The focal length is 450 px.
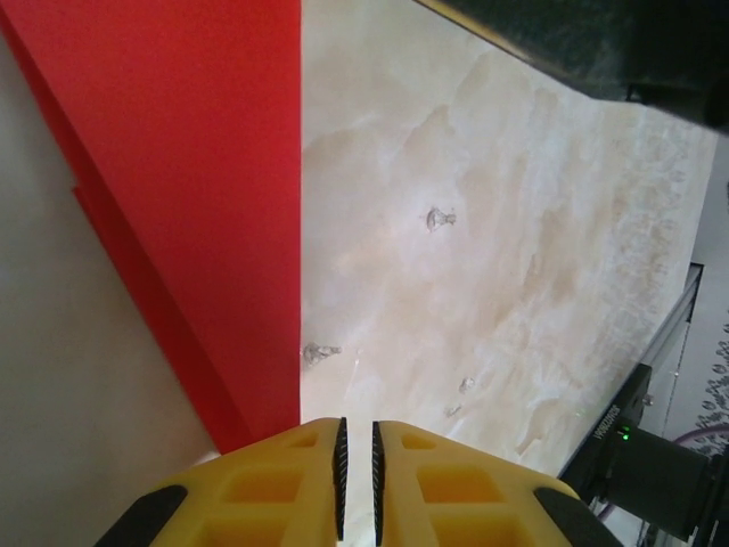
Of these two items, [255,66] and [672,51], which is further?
[255,66]

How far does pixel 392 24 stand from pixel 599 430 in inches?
13.51

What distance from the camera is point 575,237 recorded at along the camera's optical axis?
0.214m

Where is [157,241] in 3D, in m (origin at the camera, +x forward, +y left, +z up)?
(0.072, 0.032, 0.006)

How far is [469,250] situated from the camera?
0.487ft

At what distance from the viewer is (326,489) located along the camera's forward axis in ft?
0.214

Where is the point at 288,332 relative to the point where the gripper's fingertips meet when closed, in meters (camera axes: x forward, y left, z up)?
(0.000, 0.015, 0.023)

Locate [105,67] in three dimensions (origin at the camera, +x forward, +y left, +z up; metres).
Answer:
(0.062, 0.035, 0.029)

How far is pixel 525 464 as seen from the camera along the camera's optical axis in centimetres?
24.3

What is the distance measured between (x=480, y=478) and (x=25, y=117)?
0.084 metres

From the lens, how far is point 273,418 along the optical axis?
0.318ft

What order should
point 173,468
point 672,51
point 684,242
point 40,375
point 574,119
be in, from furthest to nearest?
point 684,242, point 574,119, point 173,468, point 40,375, point 672,51

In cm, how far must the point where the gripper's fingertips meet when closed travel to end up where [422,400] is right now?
6.0

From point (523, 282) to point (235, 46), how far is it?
14.8cm

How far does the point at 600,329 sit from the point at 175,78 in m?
0.290

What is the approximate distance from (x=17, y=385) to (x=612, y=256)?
28.4cm

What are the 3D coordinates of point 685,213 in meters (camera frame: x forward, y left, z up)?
(0.388, -0.288, 0.056)

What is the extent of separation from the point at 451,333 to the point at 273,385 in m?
0.077

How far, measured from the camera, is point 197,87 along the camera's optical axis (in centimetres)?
7.0

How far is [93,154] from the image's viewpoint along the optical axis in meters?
0.064

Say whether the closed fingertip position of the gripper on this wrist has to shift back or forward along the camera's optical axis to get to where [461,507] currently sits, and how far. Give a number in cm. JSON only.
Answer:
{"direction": "back", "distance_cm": 3.4}

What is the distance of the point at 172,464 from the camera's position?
8.8 centimetres

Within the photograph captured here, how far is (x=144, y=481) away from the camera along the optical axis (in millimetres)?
85

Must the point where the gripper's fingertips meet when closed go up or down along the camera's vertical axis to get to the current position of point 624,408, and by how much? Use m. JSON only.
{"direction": "down", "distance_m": 0.072}

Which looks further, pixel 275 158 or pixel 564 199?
pixel 564 199

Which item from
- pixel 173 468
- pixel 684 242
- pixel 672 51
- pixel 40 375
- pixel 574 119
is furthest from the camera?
pixel 684 242

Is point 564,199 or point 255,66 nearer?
point 255,66
